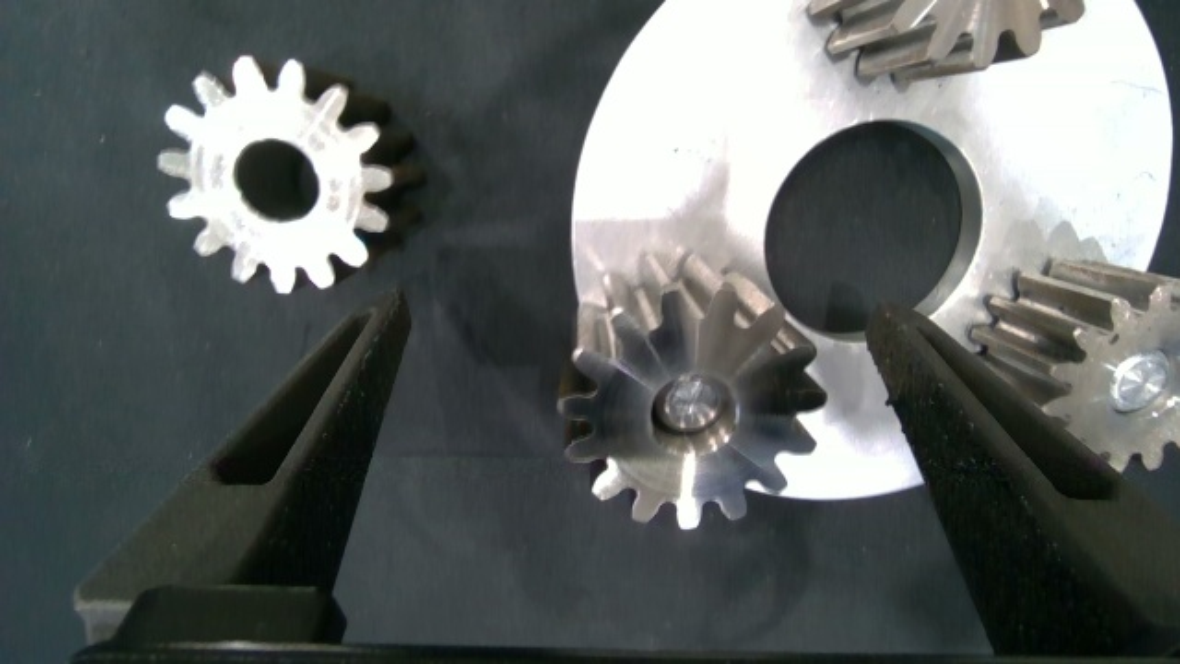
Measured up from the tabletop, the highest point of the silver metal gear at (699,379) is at 3.9 centimeters.
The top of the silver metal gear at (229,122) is 2.8 centimeters above the tabletop.
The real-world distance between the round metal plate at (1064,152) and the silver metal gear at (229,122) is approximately 17.2 centimeters.
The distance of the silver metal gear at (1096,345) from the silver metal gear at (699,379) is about 8.1 centimeters.
